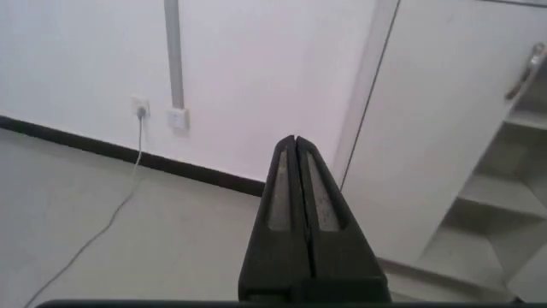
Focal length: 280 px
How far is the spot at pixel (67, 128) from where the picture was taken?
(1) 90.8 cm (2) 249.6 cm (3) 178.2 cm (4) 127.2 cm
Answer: 4
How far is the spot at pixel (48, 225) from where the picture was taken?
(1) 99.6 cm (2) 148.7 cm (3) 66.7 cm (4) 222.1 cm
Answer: 1
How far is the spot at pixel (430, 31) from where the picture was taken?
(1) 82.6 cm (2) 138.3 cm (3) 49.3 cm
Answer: 3
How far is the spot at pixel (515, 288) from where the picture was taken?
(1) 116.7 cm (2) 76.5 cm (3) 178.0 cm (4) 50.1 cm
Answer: 2
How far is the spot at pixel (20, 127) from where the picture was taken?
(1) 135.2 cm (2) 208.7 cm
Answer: 1
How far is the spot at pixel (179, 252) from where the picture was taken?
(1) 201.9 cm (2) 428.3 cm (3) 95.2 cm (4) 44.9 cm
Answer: 3
